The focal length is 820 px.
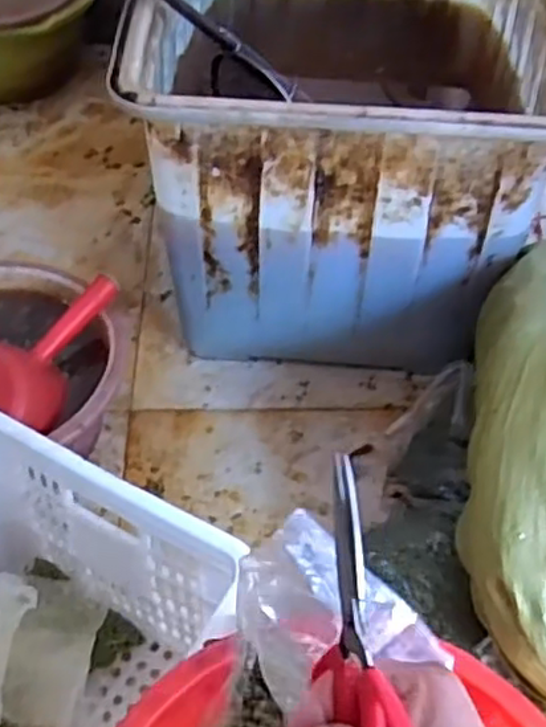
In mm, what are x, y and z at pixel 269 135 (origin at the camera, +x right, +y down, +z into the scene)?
(-4, -258, 935)

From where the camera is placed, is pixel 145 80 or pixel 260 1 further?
pixel 260 1

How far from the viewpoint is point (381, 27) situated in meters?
1.514

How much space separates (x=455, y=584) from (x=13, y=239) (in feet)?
3.148

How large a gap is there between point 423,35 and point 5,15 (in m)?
0.875

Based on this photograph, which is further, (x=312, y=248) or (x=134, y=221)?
(x=134, y=221)

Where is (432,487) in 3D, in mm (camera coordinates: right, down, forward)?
(202, 158, 1046)

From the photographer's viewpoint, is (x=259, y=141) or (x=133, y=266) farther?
(x=133, y=266)

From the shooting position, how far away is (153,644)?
3.023 ft

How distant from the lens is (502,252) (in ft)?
3.429

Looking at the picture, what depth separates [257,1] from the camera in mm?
1470

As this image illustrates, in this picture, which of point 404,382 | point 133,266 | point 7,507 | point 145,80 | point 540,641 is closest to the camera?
point 540,641

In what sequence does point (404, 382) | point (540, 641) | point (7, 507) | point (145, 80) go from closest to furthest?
1. point (540, 641)
2. point (7, 507)
3. point (145, 80)
4. point (404, 382)

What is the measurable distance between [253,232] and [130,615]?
0.477m

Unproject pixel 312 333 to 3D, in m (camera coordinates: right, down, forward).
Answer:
(0.055, -0.043, 1.156)

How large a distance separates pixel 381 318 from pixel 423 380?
0.144 m

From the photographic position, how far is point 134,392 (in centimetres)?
118.4

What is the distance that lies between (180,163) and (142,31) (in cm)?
19.3

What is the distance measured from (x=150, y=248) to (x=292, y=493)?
0.555 metres

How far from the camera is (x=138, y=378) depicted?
1.191 m

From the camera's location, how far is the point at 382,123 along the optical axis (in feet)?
2.911

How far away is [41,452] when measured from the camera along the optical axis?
788 millimetres

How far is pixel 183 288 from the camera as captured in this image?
3.696 feet
